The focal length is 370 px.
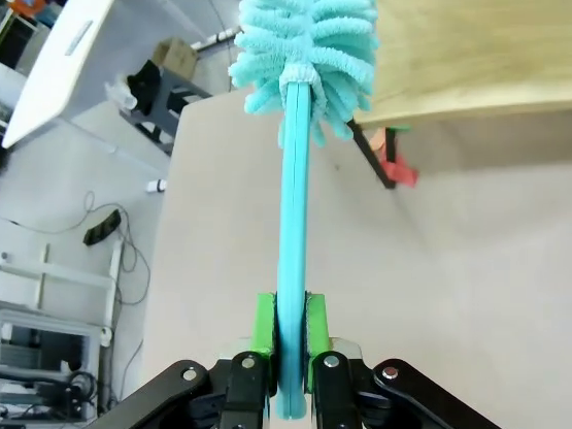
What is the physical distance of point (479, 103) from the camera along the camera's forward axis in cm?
26.0

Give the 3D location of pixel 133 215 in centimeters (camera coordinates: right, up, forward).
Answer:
(-86.6, -0.4, 201.3)

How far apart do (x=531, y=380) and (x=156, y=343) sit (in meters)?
0.53

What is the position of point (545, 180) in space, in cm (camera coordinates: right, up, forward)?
(29.8, 3.8, 35.7)

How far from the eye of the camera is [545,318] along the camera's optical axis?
32.0 cm

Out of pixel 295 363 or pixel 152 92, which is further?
pixel 152 92

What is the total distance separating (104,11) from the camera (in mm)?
1123

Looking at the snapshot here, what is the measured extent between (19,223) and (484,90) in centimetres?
366.9

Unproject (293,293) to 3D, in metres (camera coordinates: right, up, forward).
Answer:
(0.003, -0.029, 0.134)

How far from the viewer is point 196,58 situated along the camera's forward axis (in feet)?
6.94

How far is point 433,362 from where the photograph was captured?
36.6 centimetres

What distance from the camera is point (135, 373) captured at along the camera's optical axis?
5.485ft

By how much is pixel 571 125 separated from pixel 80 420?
83.24 inches

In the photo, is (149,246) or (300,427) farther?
(149,246)

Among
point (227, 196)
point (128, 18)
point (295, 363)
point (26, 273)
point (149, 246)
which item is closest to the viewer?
point (295, 363)

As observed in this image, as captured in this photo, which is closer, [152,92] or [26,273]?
[152,92]

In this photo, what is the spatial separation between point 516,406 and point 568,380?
64 mm

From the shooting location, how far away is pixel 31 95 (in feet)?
4.11

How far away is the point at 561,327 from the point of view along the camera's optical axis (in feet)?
1.01

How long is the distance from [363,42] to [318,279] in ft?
1.13

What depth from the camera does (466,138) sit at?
0.42m

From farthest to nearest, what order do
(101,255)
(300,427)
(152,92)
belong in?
(101,255) > (152,92) > (300,427)
